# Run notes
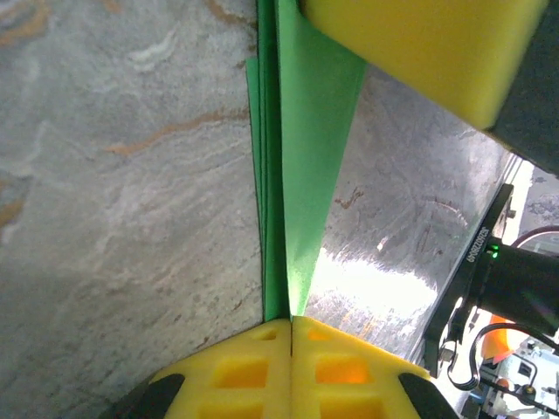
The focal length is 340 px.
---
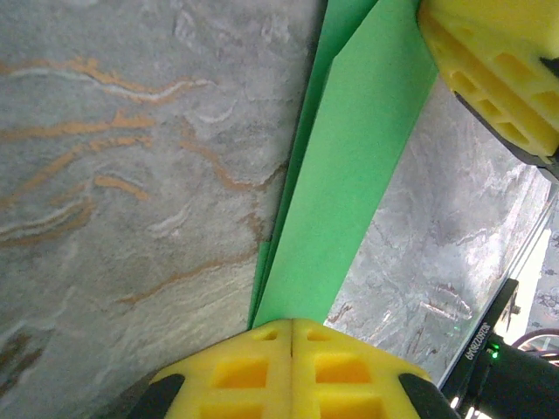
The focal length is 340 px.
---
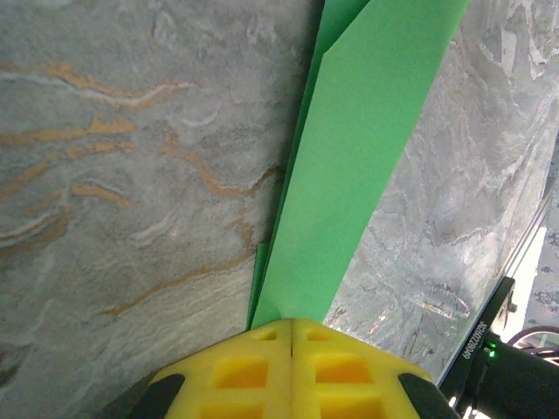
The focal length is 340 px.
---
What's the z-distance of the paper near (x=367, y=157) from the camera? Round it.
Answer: 10 cm
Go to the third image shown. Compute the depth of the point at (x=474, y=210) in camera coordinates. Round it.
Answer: 20 cm
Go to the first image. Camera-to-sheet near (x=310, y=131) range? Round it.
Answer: 8 cm
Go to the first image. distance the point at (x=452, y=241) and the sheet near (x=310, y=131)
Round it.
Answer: 19 cm
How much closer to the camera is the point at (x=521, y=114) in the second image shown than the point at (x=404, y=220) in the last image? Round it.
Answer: 4 cm
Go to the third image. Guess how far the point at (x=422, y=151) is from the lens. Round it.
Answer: 13 cm
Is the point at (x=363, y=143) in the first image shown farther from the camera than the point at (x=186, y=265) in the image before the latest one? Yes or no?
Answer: yes
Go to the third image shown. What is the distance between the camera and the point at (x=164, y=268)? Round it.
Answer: 6 cm
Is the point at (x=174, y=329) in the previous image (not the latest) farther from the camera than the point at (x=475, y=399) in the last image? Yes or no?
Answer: no
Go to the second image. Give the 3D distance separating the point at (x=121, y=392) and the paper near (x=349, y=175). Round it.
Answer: 7 cm
